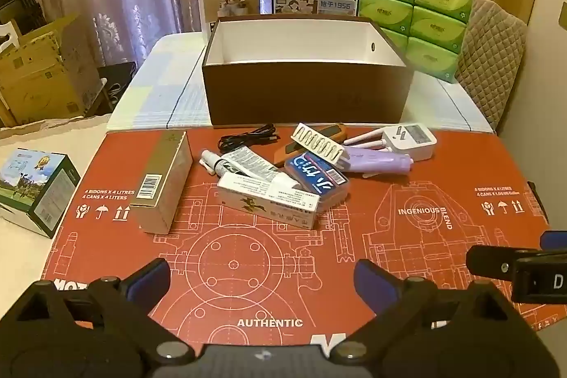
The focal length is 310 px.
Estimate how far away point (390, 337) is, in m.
0.062
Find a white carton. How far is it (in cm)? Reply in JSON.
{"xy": [255, 196], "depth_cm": 36.9}
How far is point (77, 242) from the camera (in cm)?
36.6
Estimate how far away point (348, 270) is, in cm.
33.9
